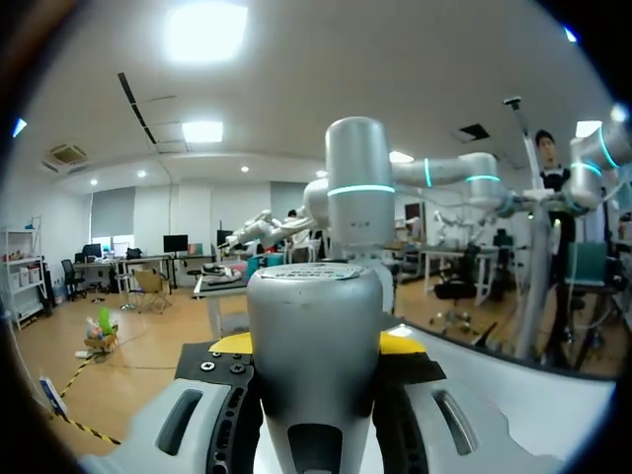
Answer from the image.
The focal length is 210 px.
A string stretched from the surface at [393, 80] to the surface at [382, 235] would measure ninety inches.
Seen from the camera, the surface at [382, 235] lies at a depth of ten inches.
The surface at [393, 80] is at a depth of sixty-three inches.
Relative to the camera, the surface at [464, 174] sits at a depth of twenty-one inches.
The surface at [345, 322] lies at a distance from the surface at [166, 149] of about one hundred fifty-six inches.
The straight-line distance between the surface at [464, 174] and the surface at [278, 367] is twenty-nine inches.
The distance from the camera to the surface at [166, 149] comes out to one hundred inches.
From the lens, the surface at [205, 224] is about one hundred sixty-six inches away.
